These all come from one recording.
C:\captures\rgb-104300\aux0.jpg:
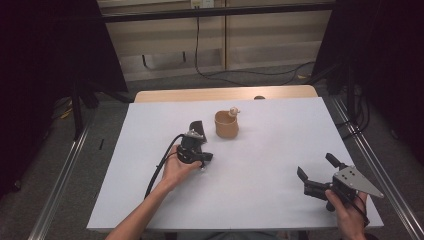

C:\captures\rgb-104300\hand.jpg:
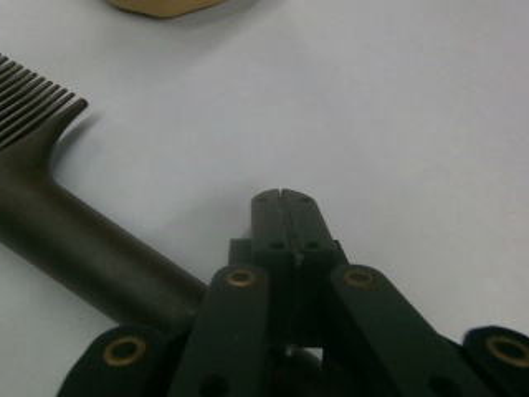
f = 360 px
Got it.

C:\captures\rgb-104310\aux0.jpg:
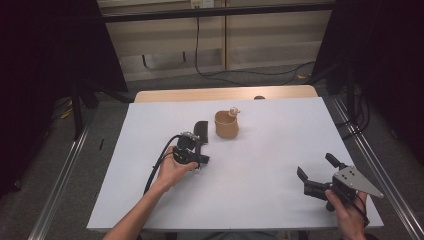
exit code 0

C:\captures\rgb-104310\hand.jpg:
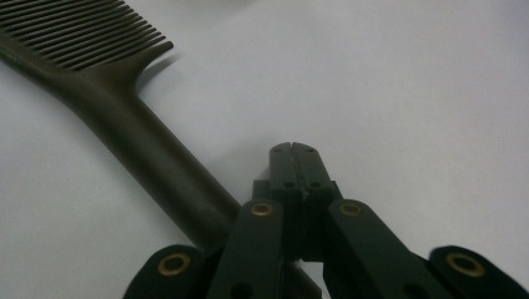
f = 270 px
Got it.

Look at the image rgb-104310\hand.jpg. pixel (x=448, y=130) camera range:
15.9 cm
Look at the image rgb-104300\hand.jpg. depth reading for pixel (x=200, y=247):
10.7 cm
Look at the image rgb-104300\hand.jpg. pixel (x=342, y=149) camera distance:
14.0 cm
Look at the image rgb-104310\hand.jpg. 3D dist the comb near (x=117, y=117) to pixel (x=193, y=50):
5.1 cm
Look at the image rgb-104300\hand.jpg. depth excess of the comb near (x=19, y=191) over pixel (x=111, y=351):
3.2 cm
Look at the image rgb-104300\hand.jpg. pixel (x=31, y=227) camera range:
8.3 cm
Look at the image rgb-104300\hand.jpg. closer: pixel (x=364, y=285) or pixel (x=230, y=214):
pixel (x=364, y=285)
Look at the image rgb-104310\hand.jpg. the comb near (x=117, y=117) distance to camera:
9.0 cm
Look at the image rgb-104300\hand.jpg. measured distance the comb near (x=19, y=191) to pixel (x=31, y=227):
1.0 cm
